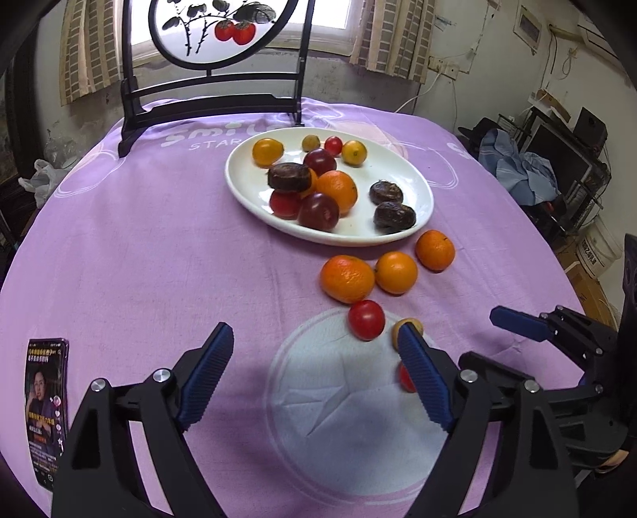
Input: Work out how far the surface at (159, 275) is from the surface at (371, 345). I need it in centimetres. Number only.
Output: 19.4
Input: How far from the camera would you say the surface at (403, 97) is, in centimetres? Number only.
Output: 93.0
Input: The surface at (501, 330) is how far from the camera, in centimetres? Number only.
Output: 20.0
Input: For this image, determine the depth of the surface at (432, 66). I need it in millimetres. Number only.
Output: 791
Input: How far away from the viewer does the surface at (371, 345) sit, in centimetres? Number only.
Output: 18.2
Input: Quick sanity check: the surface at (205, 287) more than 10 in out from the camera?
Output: no
